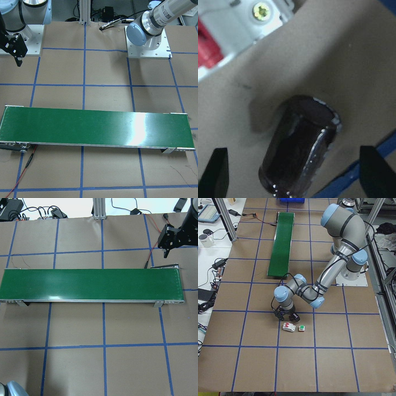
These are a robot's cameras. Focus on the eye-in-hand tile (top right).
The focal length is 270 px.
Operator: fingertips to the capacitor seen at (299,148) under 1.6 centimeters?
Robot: No
